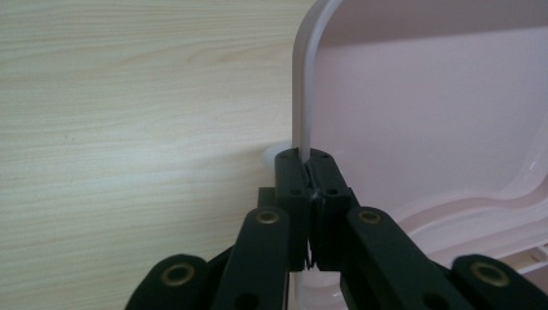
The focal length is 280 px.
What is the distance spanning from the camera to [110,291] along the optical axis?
0.815 feet

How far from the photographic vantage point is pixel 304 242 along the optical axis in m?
0.083

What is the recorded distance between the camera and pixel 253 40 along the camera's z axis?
0.296 metres

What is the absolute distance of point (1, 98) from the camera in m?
0.241

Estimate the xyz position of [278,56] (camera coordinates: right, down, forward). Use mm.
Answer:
(5, -106, 301)

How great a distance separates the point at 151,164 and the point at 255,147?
0.328 ft

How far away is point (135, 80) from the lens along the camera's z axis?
26.7 centimetres

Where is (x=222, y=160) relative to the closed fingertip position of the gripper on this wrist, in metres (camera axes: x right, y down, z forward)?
(-0.060, -0.002, 0.165)

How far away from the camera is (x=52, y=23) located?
0.835 ft

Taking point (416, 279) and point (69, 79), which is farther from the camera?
point (69, 79)

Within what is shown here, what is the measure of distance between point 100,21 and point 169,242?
0.219 meters

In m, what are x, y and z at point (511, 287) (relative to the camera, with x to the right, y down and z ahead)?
(0.046, 0.026, 0.054)

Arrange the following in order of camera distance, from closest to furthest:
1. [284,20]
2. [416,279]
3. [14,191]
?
[416,279]
[14,191]
[284,20]

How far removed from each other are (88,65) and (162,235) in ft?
0.567

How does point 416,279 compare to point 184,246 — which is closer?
point 416,279

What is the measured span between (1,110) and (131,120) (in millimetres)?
103

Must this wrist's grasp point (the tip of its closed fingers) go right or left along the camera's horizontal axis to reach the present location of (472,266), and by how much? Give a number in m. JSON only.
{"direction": "right", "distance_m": 0.032}

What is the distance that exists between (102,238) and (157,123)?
0.115 meters

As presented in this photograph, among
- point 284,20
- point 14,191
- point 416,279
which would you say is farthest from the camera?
point 284,20

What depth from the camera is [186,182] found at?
269 millimetres

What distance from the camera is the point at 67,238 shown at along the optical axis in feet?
0.800

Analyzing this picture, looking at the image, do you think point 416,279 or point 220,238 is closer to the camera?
point 416,279

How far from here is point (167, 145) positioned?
0.269m

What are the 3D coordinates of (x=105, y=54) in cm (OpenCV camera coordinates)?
(-15.9, -9.5, 26.2)

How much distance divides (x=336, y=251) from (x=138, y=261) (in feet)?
0.767

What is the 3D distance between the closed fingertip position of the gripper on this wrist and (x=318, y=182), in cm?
2.6

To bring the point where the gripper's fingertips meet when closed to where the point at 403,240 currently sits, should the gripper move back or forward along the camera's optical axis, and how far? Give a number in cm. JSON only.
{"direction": "back", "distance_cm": 4.9}
